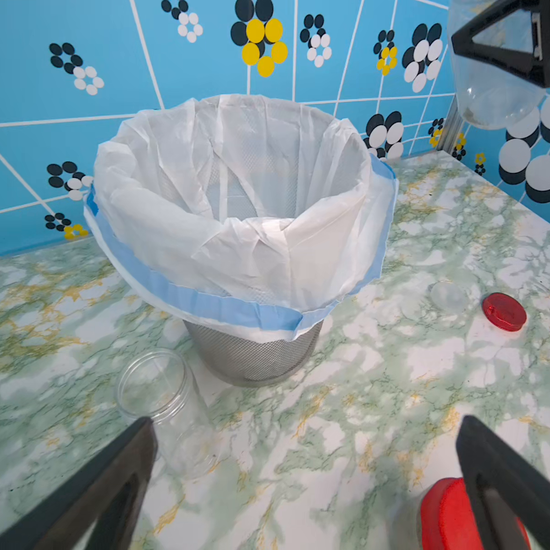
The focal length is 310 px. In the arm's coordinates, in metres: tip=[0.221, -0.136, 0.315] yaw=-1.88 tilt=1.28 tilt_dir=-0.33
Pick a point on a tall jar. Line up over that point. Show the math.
Tall jar: at (160, 395)
Going straight down, the gripper lands at: (278, 549)
Error right in the image ≈ -0.094 m
Error up in the image ≈ 0.064 m
Image right, in the arm's axes = (cos(yaw), sin(yaw)) = (cos(-1.88), sin(-1.88)) = (-0.304, -0.953)
Image up, in the arm's axes = (-sin(yaw), cos(yaw)) = (0.953, -0.304)
Move = error right × image right + error up × image up = -0.094 × (-0.304, -0.953) + 0.064 × (0.953, -0.304) = (0.090, 0.070) m
New position = tip + move = (0.221, -0.136) + (0.090, 0.070) = (0.311, -0.066) m
Distance to move = √(0.090² + 0.070²) = 0.114 m
Lined up before the move (within 0.02 m)? 0.114 ≥ 0.02, so no
